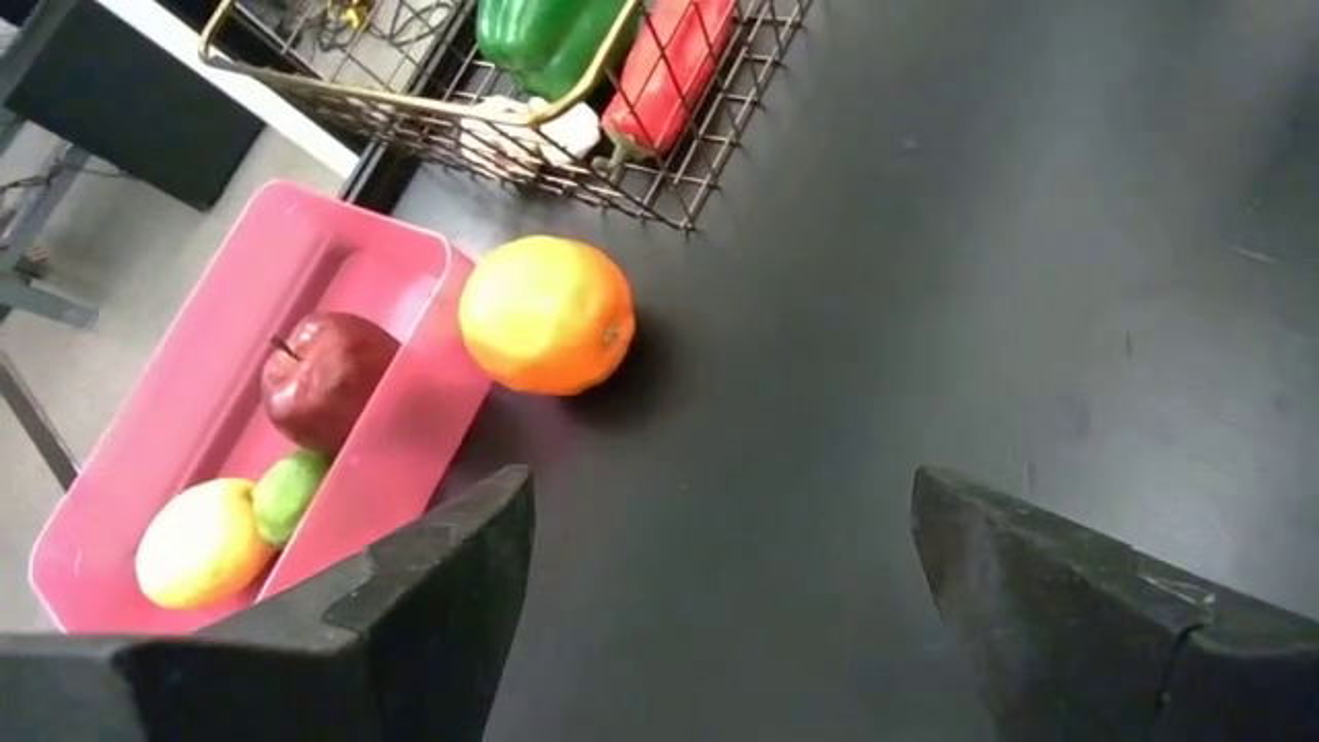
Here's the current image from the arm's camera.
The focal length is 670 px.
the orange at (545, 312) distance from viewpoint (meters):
0.271
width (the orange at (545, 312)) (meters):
0.075
